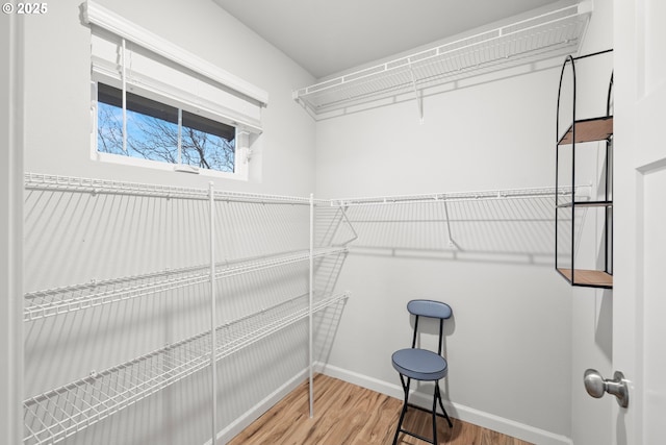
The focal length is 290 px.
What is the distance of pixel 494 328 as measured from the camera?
74.3 inches

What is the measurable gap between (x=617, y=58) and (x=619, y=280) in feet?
1.71

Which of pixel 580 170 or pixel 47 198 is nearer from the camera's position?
pixel 47 198

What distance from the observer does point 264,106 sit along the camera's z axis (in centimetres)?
207

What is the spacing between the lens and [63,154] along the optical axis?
44.9 inches

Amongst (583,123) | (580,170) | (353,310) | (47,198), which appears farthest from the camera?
(353,310)

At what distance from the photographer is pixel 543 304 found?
175cm

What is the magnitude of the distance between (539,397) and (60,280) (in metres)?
2.56

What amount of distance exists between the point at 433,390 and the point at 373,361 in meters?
0.48

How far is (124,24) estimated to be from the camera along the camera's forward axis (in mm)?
1282

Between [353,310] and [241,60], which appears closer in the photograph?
[241,60]

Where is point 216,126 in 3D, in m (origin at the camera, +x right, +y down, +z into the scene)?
(-0.77, -0.63, 1.91)

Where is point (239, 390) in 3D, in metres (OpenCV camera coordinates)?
(-0.61, 1.09, 1.88)

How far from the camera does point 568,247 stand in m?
1.67

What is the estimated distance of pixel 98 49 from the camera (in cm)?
124

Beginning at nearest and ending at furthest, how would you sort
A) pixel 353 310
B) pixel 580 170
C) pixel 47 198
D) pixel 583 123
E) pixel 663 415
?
pixel 663 415
pixel 583 123
pixel 47 198
pixel 580 170
pixel 353 310

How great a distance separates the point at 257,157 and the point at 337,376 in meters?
1.94

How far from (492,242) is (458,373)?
943 mm

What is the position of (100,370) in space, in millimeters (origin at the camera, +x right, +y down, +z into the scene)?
(-997, 633, 1231)

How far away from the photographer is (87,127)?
1202 mm

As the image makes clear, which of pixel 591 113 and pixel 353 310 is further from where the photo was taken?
pixel 353 310

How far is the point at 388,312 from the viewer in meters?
2.27

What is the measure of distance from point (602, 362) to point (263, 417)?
194 centimetres
